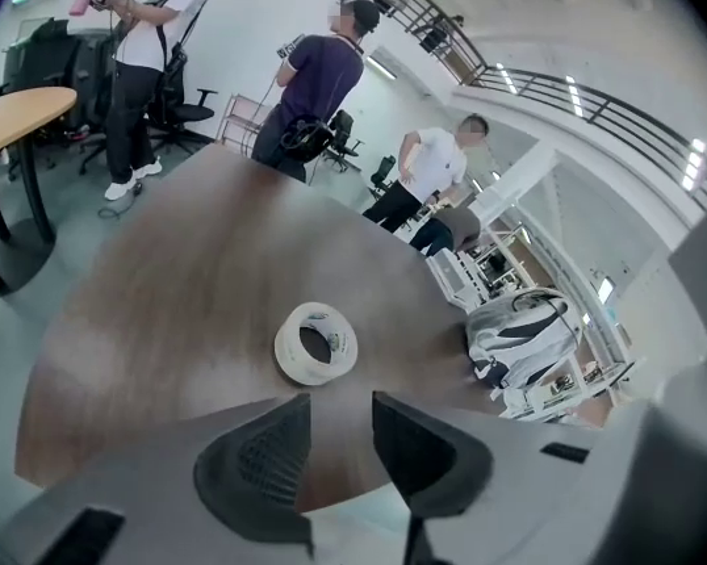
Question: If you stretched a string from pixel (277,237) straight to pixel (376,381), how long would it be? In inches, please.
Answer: That's roughly 14.0in.

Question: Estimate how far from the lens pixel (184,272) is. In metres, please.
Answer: Estimated at 0.234m.

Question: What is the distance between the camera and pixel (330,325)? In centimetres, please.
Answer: Maybe 30.0cm.

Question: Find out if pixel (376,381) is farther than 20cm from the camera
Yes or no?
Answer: Yes.

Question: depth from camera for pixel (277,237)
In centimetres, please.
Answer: I'd say 40.9cm.

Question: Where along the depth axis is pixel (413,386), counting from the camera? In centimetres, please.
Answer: The camera is 38.1cm from pixel (413,386).

